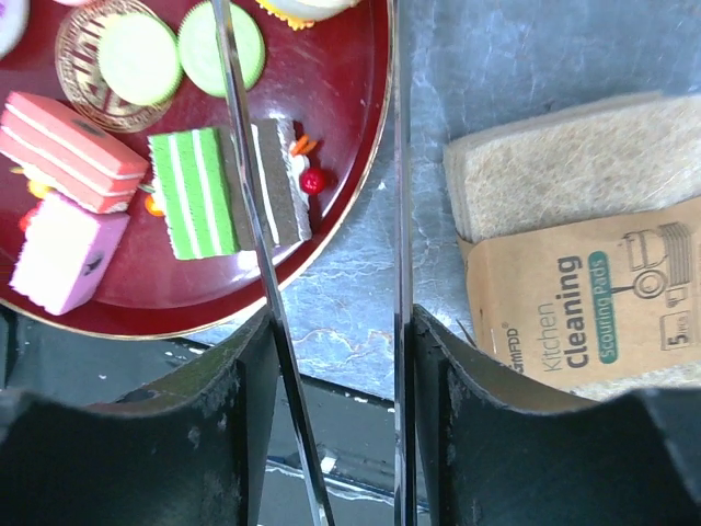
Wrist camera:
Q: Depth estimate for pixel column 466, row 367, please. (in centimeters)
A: Its depth is about 9.1 centimetres.
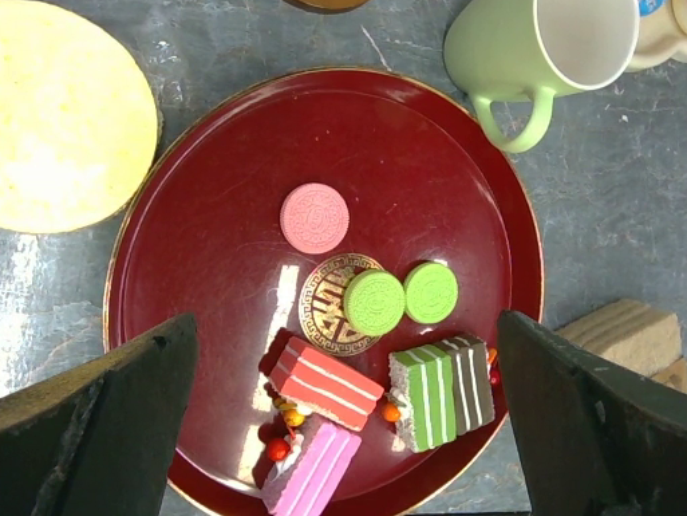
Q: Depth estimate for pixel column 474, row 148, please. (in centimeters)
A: Its depth is about 37.3 centimetres.
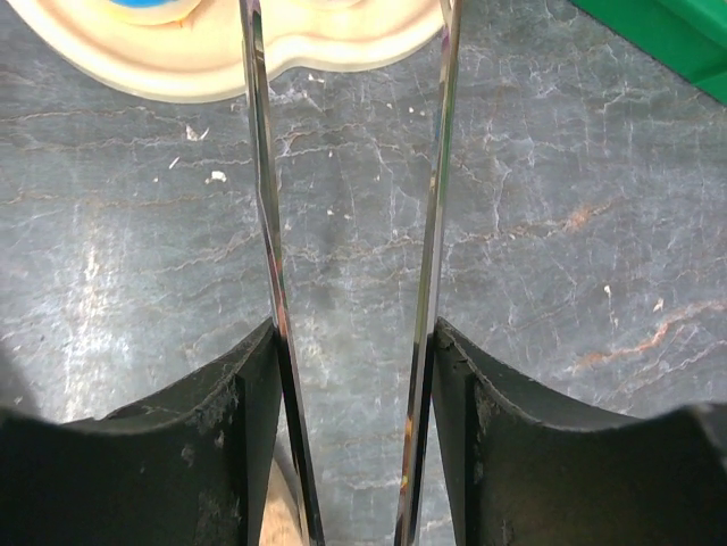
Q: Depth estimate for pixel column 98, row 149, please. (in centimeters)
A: Its depth is about 22.6 centimetres.
